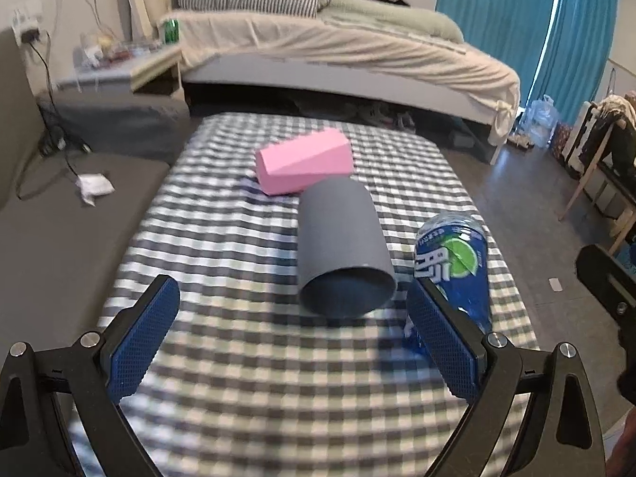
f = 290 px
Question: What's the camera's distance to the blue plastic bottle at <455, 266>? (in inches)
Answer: Roughly 7.1 in from the viewpoint.

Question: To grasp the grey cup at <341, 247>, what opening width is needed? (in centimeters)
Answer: Around 6.4 cm across.

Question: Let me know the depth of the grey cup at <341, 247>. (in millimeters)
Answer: The camera is 185 mm from the grey cup at <341, 247>.

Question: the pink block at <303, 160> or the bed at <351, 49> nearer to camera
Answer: Should be the pink block.

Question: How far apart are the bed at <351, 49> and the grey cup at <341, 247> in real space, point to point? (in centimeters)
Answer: It's about 126.9 cm.

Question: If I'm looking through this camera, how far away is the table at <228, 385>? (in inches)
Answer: About 6.5 in from the camera.

